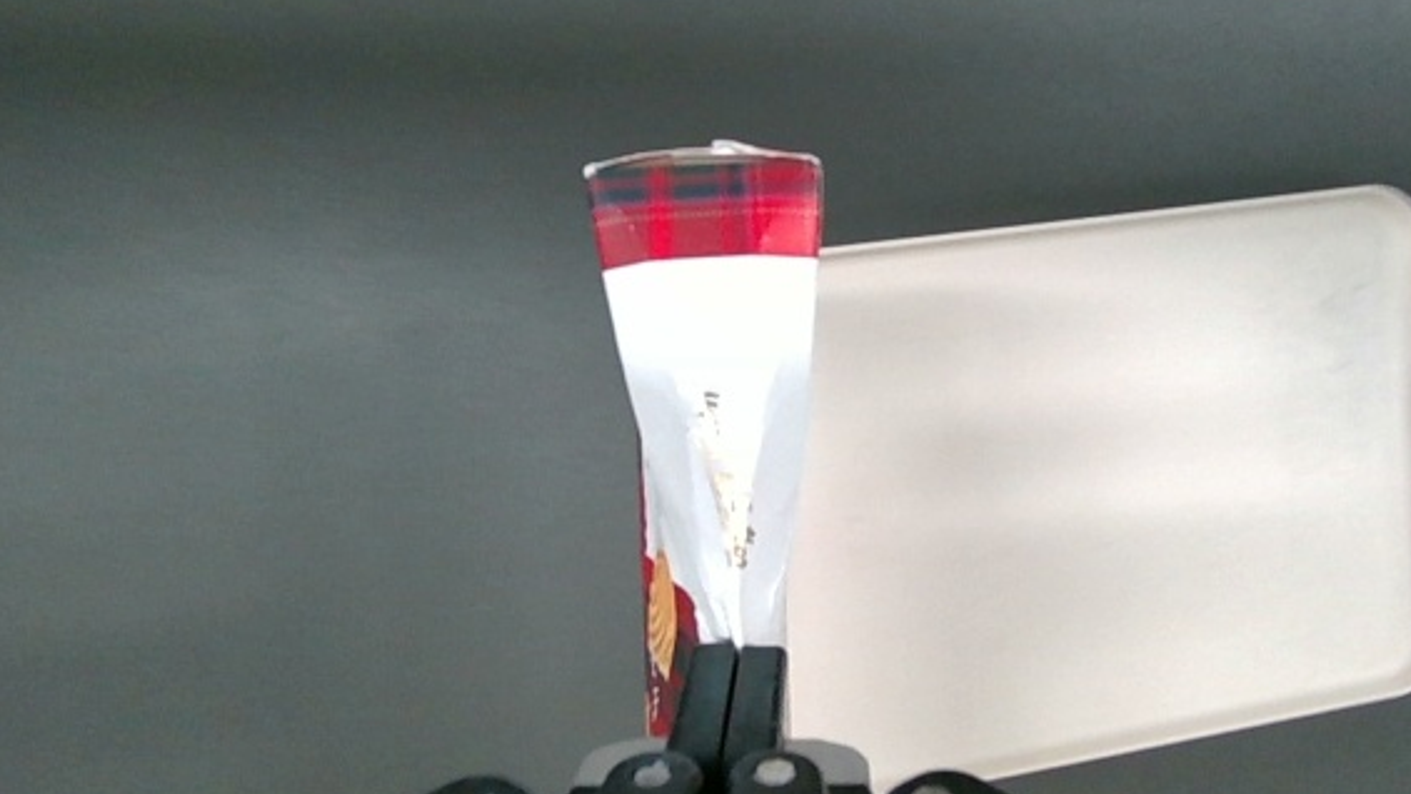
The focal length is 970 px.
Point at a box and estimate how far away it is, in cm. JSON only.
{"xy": [715, 368], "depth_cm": 15.8}
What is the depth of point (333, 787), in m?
0.428
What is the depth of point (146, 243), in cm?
40.9
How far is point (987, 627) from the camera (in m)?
0.470
